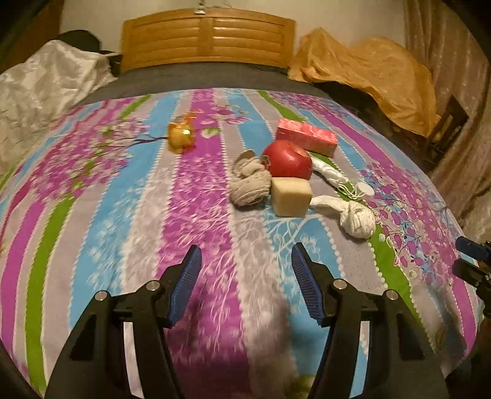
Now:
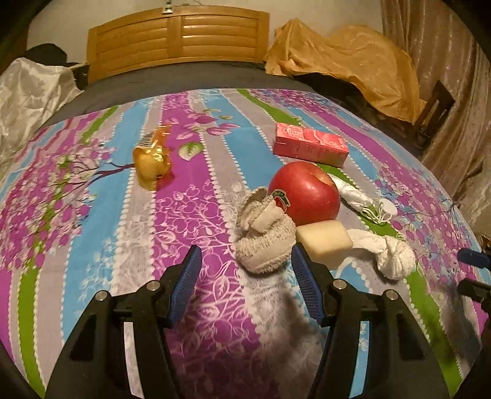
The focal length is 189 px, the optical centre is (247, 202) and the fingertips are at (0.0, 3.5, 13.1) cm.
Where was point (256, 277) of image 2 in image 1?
[240, 210]
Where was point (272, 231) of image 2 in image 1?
[253, 175]
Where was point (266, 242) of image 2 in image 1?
[247, 180]
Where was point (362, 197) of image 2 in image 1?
[338, 175]
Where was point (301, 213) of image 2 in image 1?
[278, 170]
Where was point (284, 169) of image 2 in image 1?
[272, 144]
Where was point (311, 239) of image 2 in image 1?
[279, 184]
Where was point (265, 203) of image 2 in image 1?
[251, 159]
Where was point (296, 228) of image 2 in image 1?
[272, 178]
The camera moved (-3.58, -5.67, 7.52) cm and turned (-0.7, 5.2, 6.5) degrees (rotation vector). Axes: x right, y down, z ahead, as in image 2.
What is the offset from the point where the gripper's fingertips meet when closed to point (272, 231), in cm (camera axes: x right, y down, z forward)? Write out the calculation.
In image 1: (253, 175)
Lens distortion: small
Corrected for the turn = (253, 175) rotated by (0.7, -5.2, -6.5) degrees = (233, 173)
Parallax in y = 173 − 231 = -58 px
Pixels from centre = 173 − 202 = -29 px
Depth = (focal length × move down − pixels from centre × move ahead) / parallax = (189 × (-5.67) − (-29) × 7.52) / (-58) = (-1071.63 − (-218.08)) / (-58) = -853.55 / (-58) = 14.7 cm
Right of the camera = (x − centre x) × depth / focal length = (272 − 247) × 14.7 / 189 = 1.9 cm
Down from the camera = (y − centre y) × depth / focal length = (231 − 202) × 14.7 / 189 = 2.3 cm
From the fingertips = (right, down, depth) − fingertips = (1.9, 2.3, 14.7) − (0.0, 3.5, 13.1) = (1.9, -1.2, 1.6) cm
Between the fingers? no
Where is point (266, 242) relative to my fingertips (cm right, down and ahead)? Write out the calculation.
In image 1: (247, 180)
Lens distortion: small
Corrected for the turn = (247, 180) rotated by (0.7, -5.2, -6.5) degrees = (227, 179)
Parallax in y = 179 − 242 = -63 px
Pixels from centre = 179 − 202 = -23 px
Depth = (focal length × move down − pixels from centre × move ahead) / parallax = (189 × (-5.67) − (-23) × 7.52) / (-63) = (-1071.63 − (-172.96)) / (-63) = -898.67 / (-63) = 14.3 cm
Right of the camera = (x − centre x) × depth / focal length = (266 − 247) × 14.3 / 189 = 1.4 cm
Down from the camera = (y − centre y) × depth / focal length = (242 − 202) × 14.3 / 189 = 3.0 cm
From the fingertips = (right, down, depth) − fingertips = (1.4, 3.0, 14.3) − (0.0, 3.5, 13.1) = (1.4, -0.5, 1.2) cm
Between the fingers? maybe
